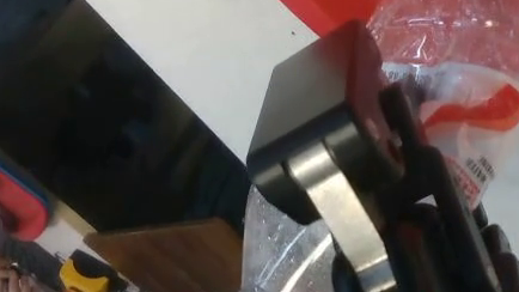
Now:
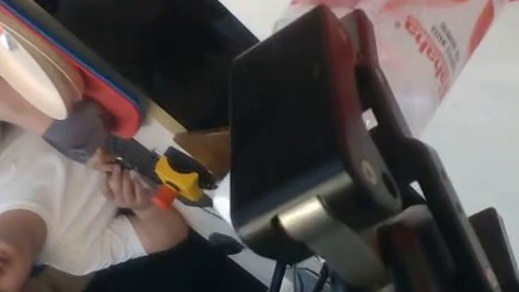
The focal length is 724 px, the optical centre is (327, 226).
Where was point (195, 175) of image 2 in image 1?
[105, 280]
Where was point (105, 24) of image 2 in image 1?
[7, 123]
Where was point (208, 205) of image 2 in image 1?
out of view
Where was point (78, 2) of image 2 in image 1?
out of view
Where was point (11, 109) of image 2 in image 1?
out of view
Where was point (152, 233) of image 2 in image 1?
out of view
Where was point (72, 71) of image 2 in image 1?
out of view
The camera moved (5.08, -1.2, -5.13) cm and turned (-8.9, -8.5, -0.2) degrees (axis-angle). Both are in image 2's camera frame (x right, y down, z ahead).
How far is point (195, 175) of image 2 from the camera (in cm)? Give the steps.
In image 1: (105, 280)
Lens distortion: small
Corrected for the turn = (105, 280) rotated by (8.9, 8.5, 0.2) degrees = (218, 167)
Shift in x = 218 - 195 = 23 px
Pixels from centre = 218 - 327 = -109 px
Depth = (focal length * move right - pixels from centre * move ahead) / shift = (724 * 5.08 - (-109) * (-5.13)) / 23 = (3677.92 - 559.17) / 23 = 3118.75 / 23 = 135.6 cm
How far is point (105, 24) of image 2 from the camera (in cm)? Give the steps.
In image 1: (7, 123)
Lens distortion: small
Corrected for the turn = (7, 123) rotated by (8.9, 8.5, 0.2) degrees = (121, 12)
Shift in x = 121 - 105 = 16 px
Pixels from centre = 121 - 327 = -206 px
Depth = (focal length * move right - pixels from centre * move ahead) / shift = (724 * 5.08 - (-206) * (-5.13)) / 16 = (3677.92 - 1056.78) / 16 = 2621.14 / 16 = 163.8 cm
